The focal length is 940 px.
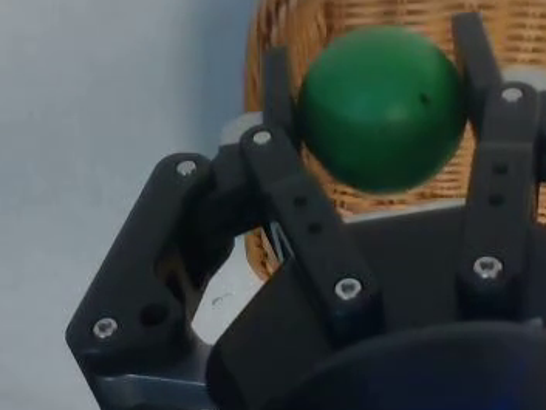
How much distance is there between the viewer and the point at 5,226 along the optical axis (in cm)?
52.1

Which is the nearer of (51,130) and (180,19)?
(180,19)

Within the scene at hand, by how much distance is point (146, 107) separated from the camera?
45.8cm

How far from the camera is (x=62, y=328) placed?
1.908 ft

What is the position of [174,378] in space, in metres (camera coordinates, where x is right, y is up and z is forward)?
(-0.016, -0.028, 0.150)

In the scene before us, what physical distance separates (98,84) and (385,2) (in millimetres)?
144

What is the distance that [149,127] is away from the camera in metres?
0.467

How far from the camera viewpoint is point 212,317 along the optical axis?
564 millimetres

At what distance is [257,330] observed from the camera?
142 millimetres

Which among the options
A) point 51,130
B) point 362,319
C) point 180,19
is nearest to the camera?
point 362,319

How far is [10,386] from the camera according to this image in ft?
2.054

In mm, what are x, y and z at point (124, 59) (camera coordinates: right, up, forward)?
(-69, 68, 439)

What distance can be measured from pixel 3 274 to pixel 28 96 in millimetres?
137

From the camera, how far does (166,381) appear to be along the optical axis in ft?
0.493

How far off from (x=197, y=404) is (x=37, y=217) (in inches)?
15.01

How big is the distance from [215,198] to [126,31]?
0.870ft

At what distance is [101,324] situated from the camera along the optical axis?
0.500 ft

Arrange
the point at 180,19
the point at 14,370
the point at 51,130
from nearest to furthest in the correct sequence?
the point at 180,19 → the point at 51,130 → the point at 14,370

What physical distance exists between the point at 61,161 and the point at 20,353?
0.567ft

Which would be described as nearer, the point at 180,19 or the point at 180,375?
the point at 180,375

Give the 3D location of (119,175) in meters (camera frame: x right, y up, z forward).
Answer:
(-0.080, 0.015, 0.490)

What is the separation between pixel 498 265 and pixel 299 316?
0.030m
